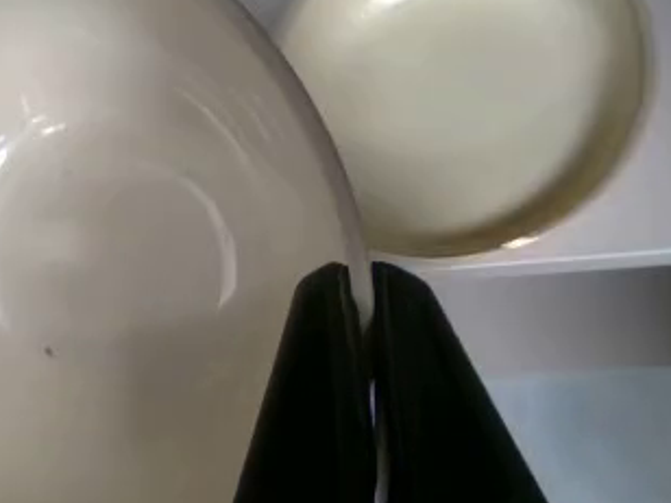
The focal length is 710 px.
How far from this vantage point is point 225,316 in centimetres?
17.7

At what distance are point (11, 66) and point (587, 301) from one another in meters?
0.461

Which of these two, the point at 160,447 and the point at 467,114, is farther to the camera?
the point at 467,114

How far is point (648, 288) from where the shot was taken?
530 millimetres

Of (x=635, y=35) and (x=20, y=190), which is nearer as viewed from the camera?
(x=20, y=190)

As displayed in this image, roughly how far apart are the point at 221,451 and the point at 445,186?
0.166 metres

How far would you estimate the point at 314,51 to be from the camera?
0.324 m

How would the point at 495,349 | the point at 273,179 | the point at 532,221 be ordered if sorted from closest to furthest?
the point at 273,179 → the point at 532,221 → the point at 495,349

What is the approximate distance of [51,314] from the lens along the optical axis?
186 mm

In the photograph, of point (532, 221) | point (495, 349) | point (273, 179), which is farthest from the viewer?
point (495, 349)

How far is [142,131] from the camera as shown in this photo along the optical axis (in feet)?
0.571

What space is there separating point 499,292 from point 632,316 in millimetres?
96

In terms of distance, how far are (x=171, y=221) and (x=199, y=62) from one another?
43mm

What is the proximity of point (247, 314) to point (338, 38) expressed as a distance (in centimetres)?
18.8

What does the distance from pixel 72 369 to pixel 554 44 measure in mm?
227

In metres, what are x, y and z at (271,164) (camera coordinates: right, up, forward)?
(-0.014, 0.019, 0.156)

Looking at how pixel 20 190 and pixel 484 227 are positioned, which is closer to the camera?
pixel 20 190

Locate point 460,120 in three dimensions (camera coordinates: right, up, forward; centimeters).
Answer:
(5.1, 5.4, 30.3)

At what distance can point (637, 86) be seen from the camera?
0.280 m

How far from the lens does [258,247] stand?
16.9 cm

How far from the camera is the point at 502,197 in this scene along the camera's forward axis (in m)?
0.293

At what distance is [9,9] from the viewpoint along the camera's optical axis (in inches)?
6.18

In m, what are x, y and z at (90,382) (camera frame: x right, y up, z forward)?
(-0.065, -0.035, 0.184)
